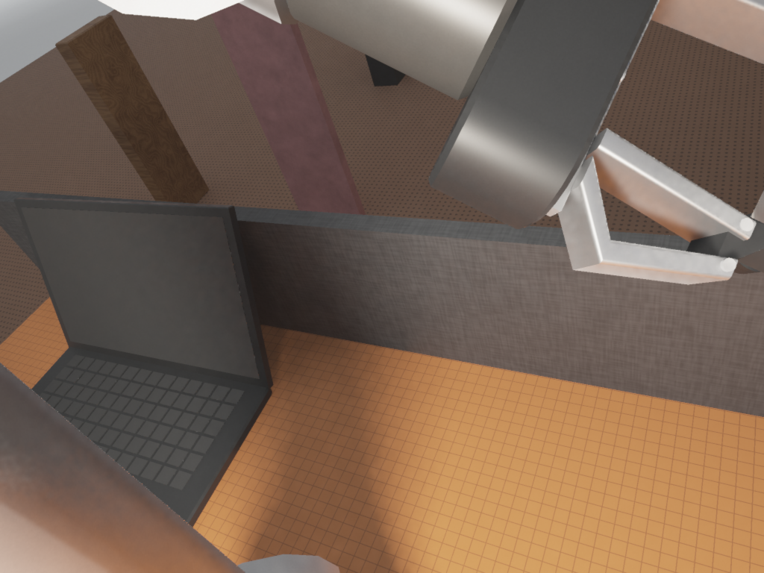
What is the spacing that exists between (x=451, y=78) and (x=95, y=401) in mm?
598

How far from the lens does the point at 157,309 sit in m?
0.63

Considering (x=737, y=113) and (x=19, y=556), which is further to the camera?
(x=737, y=113)

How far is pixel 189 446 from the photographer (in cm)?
57.2

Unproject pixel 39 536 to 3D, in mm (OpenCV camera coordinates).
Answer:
(-86, 62, 148)

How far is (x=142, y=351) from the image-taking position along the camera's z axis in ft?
2.21

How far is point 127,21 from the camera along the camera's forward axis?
5.10 m

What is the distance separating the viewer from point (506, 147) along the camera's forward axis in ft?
0.60

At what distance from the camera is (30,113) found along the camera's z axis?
3.97 meters

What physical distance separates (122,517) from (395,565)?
323mm

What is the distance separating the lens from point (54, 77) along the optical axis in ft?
14.56

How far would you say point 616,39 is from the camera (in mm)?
184

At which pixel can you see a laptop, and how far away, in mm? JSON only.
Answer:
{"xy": [153, 336], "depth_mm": 652}

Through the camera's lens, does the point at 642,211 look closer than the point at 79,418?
Yes

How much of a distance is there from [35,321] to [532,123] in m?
0.84

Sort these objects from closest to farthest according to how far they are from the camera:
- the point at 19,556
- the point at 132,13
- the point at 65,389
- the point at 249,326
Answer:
the point at 19,556 → the point at 132,13 → the point at 249,326 → the point at 65,389

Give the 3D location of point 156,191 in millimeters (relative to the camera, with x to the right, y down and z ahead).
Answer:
(-887, -374, 2323)

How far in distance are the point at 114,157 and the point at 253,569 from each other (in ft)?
10.33
